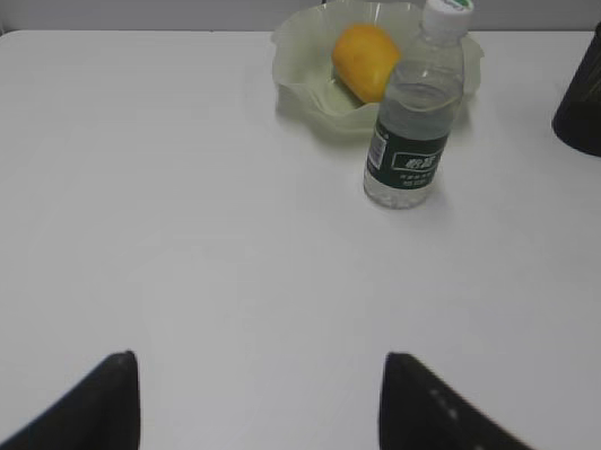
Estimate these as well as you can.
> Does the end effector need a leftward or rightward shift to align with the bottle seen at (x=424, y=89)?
right
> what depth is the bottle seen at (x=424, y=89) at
399 mm
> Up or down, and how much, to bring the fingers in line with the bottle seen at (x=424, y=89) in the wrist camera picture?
up: 36 mm
